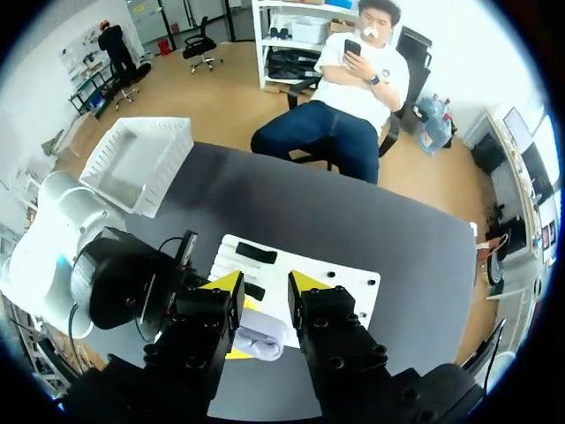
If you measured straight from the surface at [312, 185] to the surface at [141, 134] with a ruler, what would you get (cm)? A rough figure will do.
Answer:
53
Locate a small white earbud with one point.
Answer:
not found
